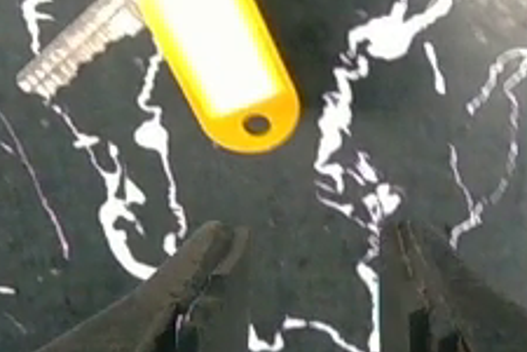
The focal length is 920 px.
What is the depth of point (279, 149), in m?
0.204
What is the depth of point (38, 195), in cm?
21.1
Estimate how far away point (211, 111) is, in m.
0.197
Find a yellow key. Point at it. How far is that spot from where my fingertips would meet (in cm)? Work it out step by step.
Where the fingertips would meet: pixel (284, 220), depth ≈ 14.9 cm
Yellow key: pixel (200, 12), depth ≈ 18.6 cm
Forward = object depth - fingertip depth = 18.6 - 14.9 = 3.7 cm
Right of the fingertips ≈ -1.9 cm
Down from the fingertips ≈ -3.8 cm
Straight-line distance = sqrt(forward^2 + right^2 + down^2) = sqrt(3.7^2 + (-1.9)^2 + (-3.8)^2) = 5.6 cm
